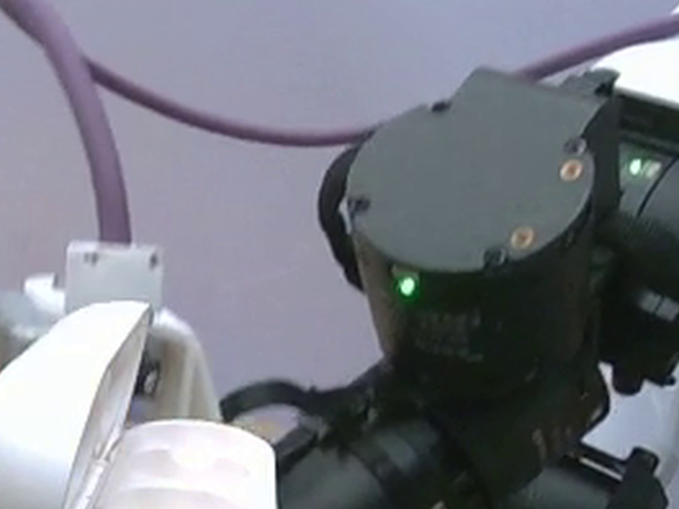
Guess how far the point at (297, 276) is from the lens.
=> 794mm
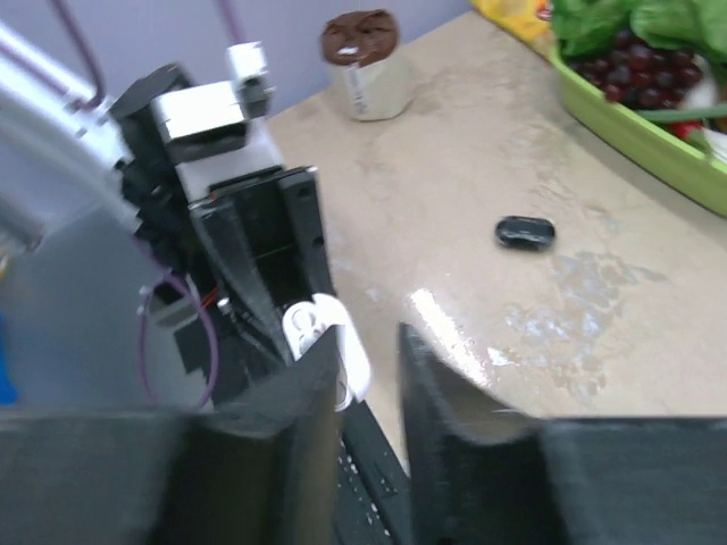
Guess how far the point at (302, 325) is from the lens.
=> 262mm
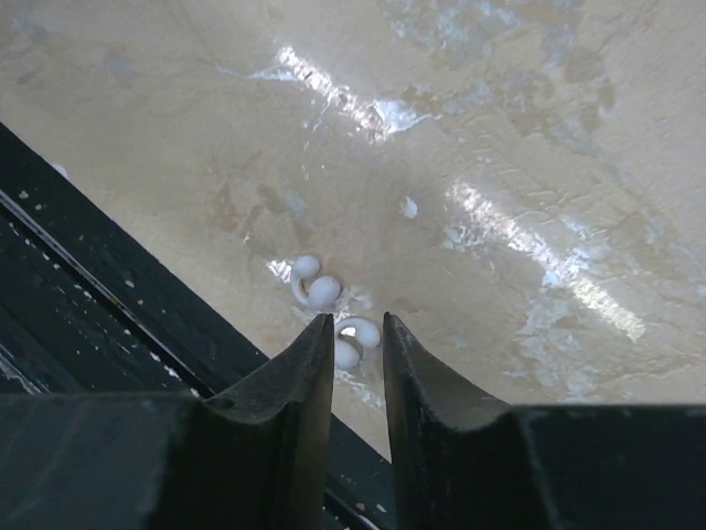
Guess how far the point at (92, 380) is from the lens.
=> 241mm
